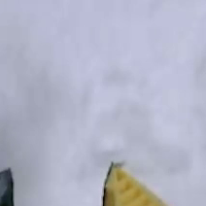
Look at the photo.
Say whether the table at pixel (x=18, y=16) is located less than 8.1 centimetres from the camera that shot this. No.
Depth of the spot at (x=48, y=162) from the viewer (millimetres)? 163 millimetres.
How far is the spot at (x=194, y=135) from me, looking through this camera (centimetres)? 17.1 centimetres.
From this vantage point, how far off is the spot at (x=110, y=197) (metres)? 0.123 metres.
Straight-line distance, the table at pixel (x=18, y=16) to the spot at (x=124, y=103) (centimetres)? 5.2 centimetres.
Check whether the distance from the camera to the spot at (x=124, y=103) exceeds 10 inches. No.
